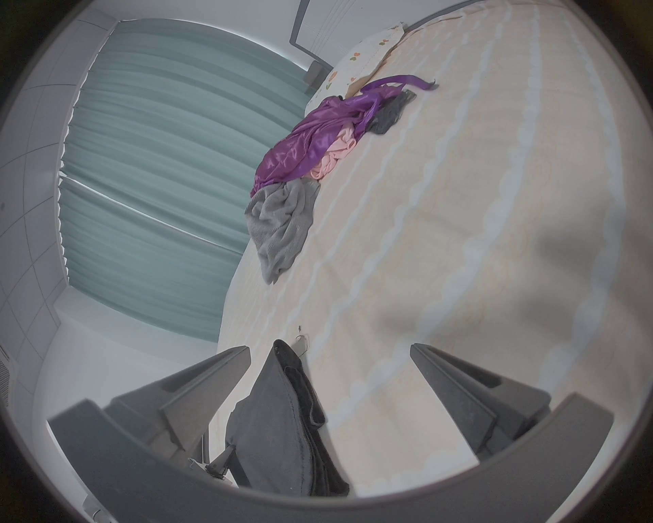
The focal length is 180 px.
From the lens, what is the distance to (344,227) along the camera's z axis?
23.1cm

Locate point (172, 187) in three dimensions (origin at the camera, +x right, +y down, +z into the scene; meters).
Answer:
(-1.288, -0.626, 1.119)

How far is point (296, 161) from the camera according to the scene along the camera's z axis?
350 mm

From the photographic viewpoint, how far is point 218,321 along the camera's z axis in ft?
6.75

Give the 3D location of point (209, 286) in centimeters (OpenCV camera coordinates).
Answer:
(-130.6, 27.7, 175.1)

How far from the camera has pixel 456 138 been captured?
0.12 metres

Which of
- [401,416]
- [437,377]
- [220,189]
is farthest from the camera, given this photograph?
[220,189]

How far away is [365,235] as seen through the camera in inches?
7.52

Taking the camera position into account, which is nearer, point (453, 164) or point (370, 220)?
point (453, 164)

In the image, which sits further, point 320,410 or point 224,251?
point 224,251

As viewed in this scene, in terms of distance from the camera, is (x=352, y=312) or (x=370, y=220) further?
(x=370, y=220)

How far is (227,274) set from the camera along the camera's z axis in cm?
173.5

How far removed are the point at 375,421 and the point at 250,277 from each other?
0.69m

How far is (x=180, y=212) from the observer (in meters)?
1.25

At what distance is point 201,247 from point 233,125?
112.5 centimetres

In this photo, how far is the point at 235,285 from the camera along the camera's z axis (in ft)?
3.54

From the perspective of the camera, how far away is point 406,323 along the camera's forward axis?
117 mm

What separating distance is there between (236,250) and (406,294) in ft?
5.80

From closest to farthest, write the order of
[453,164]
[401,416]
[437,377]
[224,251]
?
[437,377]
[401,416]
[453,164]
[224,251]

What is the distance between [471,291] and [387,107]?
29.5cm

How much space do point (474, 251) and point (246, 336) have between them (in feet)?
1.72

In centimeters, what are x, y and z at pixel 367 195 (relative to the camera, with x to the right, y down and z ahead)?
(5.2, -8.4, 21.3)

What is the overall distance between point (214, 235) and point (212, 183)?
1.577 ft
